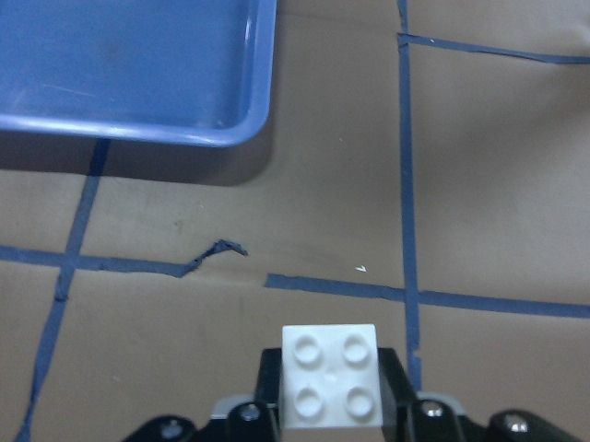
Q: Estimate depth: pixel x=277, y=297. In millimeters, please. Just the number.
A: 296
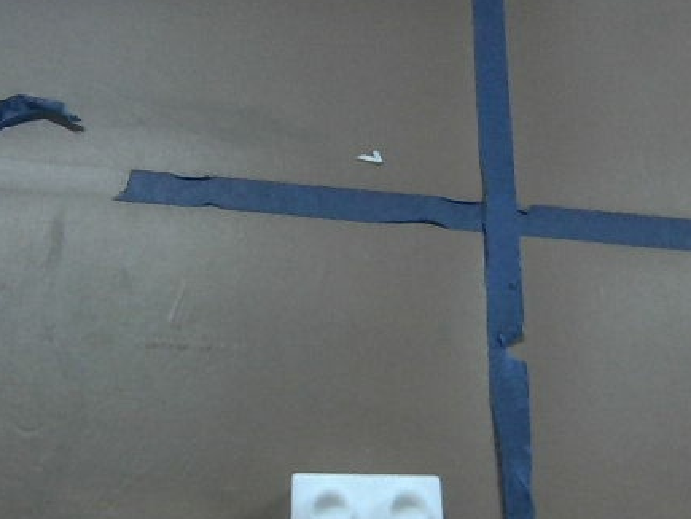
Q: Estimate depth: pixel x=317, y=210. In millimeters, please. Just the number.
A: 205
